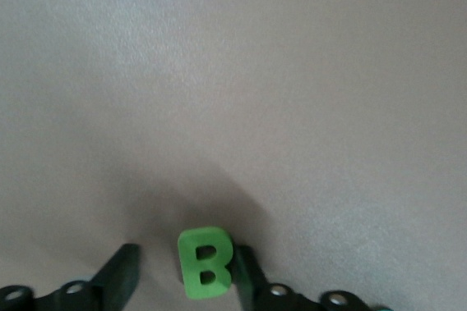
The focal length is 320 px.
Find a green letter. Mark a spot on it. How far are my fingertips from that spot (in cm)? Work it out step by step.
Where the fingertips would meet: pixel (186, 268), depth ≈ 16.4 cm
Green letter: pixel (205, 247), depth ≈ 14.9 cm
Forward = object depth − fingertip depth = 14.9 − 16.4 = -1.5 cm
Right of the fingertips ≈ 1.0 cm
Down from the fingertips ≈ -1.6 cm
Distance = √(forward² + right² + down²) = √((-1.5)² + 1.0² + (-1.6)²) = 2.4 cm
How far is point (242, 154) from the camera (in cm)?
14.9
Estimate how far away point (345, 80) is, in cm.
14.6
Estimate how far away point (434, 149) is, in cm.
14.8
